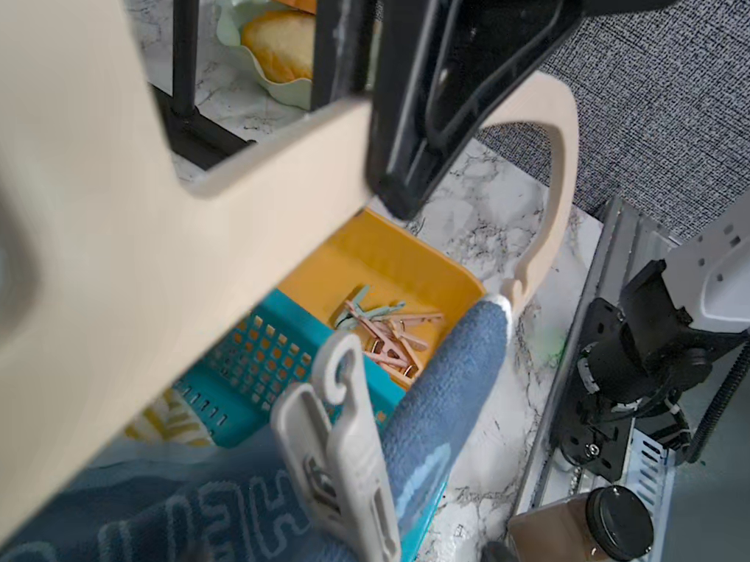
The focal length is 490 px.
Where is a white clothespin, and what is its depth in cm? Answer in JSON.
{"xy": [344, 469], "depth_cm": 9.6}
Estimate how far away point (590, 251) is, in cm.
62.7
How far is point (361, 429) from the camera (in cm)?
9.6
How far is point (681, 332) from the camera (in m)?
0.387
